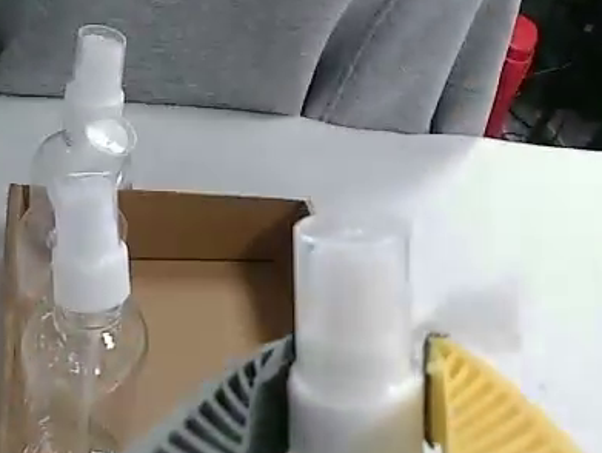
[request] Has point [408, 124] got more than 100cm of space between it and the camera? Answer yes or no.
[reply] No.
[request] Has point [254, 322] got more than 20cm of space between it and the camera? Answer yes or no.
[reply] Yes.
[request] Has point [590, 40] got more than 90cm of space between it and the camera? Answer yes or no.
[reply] Yes.
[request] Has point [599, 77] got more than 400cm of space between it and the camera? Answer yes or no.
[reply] No.
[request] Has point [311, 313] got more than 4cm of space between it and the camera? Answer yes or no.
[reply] Yes.
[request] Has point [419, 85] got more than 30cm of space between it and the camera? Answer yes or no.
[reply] Yes.
